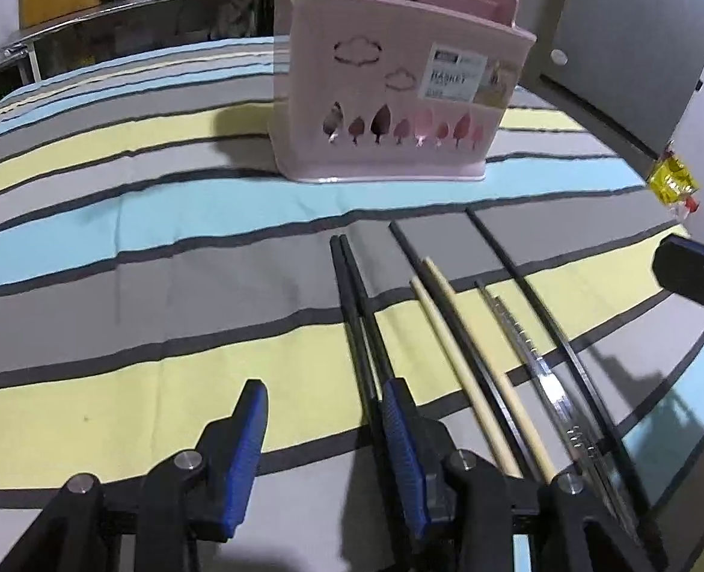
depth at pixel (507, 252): 19.7 centimeters
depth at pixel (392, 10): 13.9 centimeters
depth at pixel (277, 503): 10.2 centimeters
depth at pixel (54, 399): 10.3 centimeters
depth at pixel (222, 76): 29.4 centimeters
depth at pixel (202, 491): 6.6 centimeters
